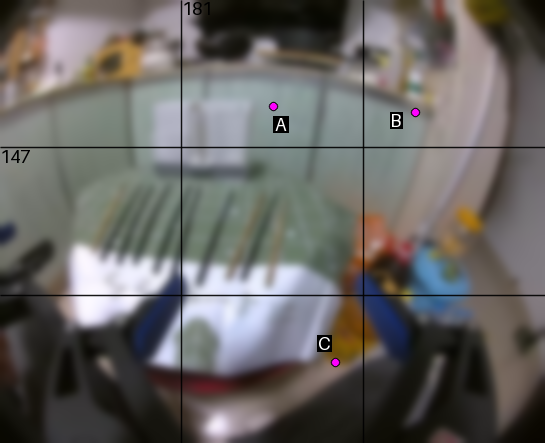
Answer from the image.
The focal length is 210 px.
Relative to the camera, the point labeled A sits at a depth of 69.7 cm.
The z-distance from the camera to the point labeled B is 58.0 cm.
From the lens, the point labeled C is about 53.6 cm away.
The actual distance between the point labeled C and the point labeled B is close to 93.7 cm.
